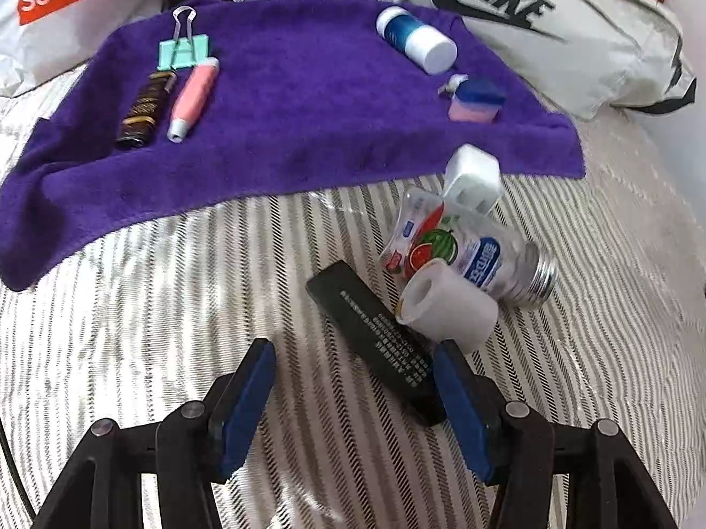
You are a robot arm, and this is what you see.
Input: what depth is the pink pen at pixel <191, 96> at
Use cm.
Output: Around 16.9 centimeters
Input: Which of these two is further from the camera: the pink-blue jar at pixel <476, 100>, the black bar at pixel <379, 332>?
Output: The pink-blue jar
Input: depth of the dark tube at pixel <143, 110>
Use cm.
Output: Around 16.0 centimeters
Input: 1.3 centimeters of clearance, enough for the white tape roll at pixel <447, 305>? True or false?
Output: False
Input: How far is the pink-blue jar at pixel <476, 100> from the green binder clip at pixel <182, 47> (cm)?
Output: Around 22.1 centimeters
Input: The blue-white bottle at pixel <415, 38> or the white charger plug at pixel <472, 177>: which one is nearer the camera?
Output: The white charger plug
